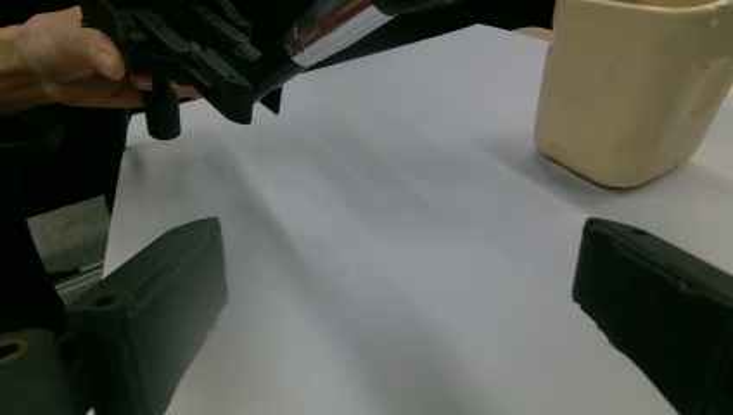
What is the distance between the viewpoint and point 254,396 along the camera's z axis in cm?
16.6

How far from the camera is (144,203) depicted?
11.70 inches

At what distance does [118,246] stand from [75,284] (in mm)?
1250

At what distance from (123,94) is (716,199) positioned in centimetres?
38.8

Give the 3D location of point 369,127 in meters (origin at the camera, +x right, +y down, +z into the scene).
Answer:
(0.003, -0.074, 0.348)

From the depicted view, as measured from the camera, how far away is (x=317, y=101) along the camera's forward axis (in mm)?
409

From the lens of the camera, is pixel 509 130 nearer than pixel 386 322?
No

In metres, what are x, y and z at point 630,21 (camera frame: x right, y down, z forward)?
(0.132, -0.093, 0.186)

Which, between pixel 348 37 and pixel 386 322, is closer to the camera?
pixel 348 37

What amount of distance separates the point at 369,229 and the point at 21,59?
247 millimetres

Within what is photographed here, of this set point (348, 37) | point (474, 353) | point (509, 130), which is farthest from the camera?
point (509, 130)

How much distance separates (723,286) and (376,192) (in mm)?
215

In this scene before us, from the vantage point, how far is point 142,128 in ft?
1.356

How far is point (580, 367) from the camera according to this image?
15.9cm

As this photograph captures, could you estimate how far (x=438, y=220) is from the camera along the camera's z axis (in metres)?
0.240

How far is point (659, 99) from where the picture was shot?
7.69 inches

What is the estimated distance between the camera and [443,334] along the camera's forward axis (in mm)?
179

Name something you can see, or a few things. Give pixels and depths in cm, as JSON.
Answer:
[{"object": "cup", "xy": [631, 89], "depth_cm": 19.8}]
